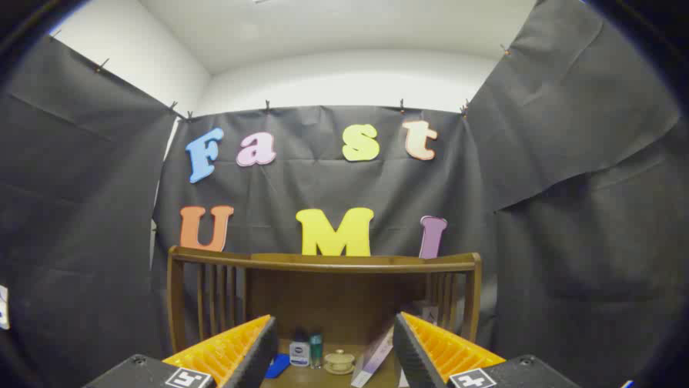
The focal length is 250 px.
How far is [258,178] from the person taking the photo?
1.23 meters

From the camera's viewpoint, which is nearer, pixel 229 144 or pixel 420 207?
pixel 420 207

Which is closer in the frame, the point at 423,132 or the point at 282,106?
the point at 423,132

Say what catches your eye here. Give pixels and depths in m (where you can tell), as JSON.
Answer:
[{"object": "small dark green bottle", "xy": [316, 349], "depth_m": 0.567}, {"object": "curved wooden railing", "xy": [324, 262]}]

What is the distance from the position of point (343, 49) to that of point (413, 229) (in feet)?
7.22

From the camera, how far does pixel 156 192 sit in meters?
1.10

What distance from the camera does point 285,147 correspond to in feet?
4.32

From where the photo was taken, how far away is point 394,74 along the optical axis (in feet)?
6.13

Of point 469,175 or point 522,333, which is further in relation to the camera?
point 469,175

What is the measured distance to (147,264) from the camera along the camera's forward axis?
91.0 centimetres

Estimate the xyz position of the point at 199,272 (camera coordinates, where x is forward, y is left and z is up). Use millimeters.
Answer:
(509, 364, -216)

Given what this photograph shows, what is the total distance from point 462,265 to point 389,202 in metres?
0.82

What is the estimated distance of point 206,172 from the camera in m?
1.23

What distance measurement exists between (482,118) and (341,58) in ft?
5.15

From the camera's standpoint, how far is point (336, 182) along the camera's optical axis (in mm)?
1215

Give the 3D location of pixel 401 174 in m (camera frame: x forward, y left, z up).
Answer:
(1.211, -0.282, 0.115)

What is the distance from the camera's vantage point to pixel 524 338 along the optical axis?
1.825 ft

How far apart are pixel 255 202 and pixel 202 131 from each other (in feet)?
2.44
